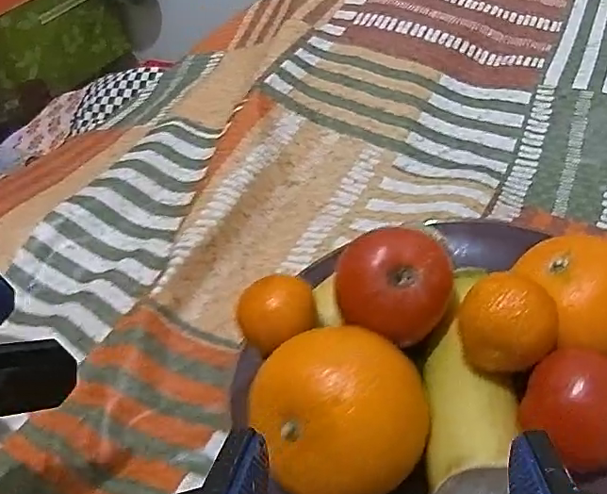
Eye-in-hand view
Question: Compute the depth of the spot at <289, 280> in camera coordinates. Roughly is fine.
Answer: That's 9 inches.

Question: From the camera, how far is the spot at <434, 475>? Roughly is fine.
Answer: It's roughly 7 inches from the lens.

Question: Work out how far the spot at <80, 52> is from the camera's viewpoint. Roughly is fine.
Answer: Somewhere near 58 inches.

